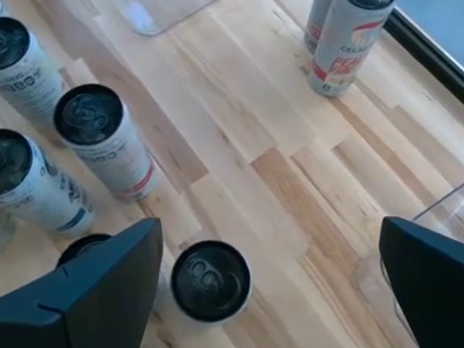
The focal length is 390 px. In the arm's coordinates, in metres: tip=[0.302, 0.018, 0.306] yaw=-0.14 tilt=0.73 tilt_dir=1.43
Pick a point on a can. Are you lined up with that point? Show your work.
Can: pixel (211, 279)
Where the gripper would land if it went straight down: (255, 280)
Error right in the picture ≈ -0.029 m
Error up in the picture ≈ 0.001 m
Picture right, in the arm's axes = (cos(yaw), sin(yaw)) = (cos(-0.14), sin(-0.14)) = (0.990, -0.140)
Picture up, in the arm's axes = (-sin(yaw), cos(yaw)) = (0.140, 0.990)
Move = error right × picture right + error up × picture up = -0.029 × (0.990, -0.140) + 0.001 × (0.140, 0.990) = (-0.029, 0.005) m
New position = tip + move = (0.302, 0.018) + (-0.029, 0.005) = (0.273, 0.023) m
Length of the move = √((-0.029)² + 0.005²) = 0.029 m
Lined up (within 0.02 m)? 0.029 ≥ 0.02, so no
